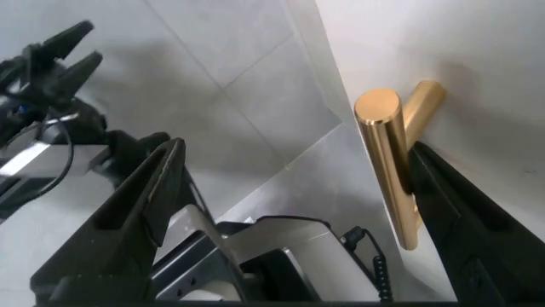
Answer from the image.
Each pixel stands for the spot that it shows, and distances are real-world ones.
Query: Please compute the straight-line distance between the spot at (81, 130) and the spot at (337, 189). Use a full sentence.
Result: The direct distance between the spot at (81, 130) and the spot at (337, 189) works out to 0.754 m.
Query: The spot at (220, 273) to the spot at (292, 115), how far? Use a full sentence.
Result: The distance of the spot at (220, 273) from the spot at (292, 115) is about 0.594 m.
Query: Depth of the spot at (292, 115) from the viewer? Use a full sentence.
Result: The estimated depth of the spot at (292, 115) from the camera is 0.897 m.
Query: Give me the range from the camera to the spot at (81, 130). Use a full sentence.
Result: The camera sees the spot at (81, 130) at a depth of 0.387 m.
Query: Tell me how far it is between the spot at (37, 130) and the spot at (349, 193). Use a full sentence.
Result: In the real scene, the spot at (37, 130) and the spot at (349, 193) are separated by 0.806 m, point to point.
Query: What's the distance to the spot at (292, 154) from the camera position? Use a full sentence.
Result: The spot at (292, 154) sits 1.029 m from the camera.
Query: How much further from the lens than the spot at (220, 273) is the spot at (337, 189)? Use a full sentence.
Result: From the camera, the spot at (337, 189) is more distant than the spot at (220, 273) by 0.543 m.
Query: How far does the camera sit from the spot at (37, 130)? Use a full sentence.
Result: The range from the camera to the spot at (37, 130) is 0.355 m.
